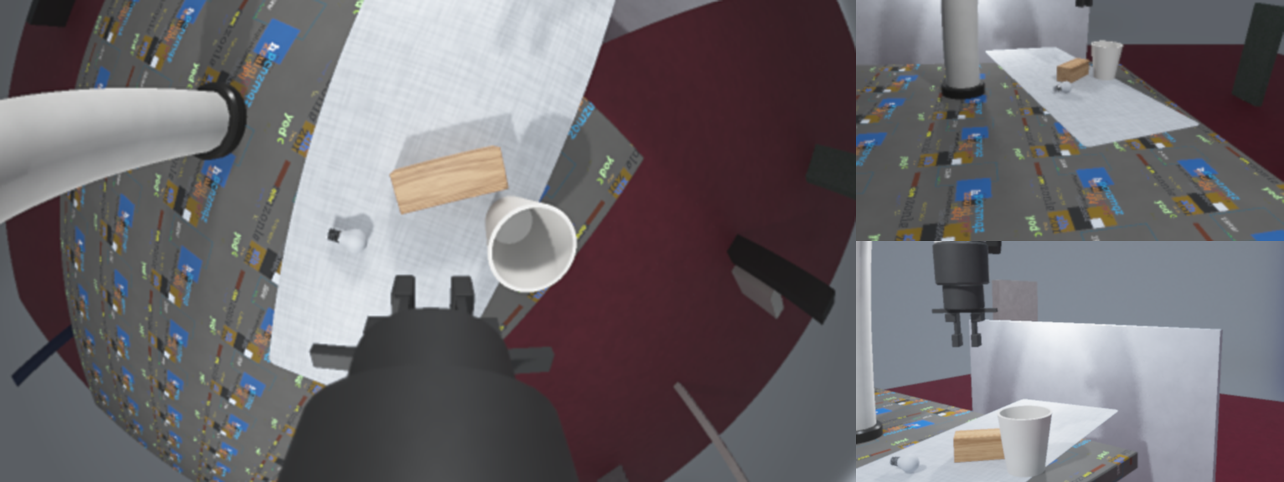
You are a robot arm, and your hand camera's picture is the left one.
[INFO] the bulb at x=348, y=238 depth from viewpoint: 12.1 inches
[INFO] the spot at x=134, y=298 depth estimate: 14.7 inches
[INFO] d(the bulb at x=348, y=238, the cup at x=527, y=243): 7.3 inches
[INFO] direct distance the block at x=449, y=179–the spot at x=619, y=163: 7.9 inches
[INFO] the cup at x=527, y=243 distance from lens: 12.4 inches
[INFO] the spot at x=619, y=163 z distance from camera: 11.8 inches
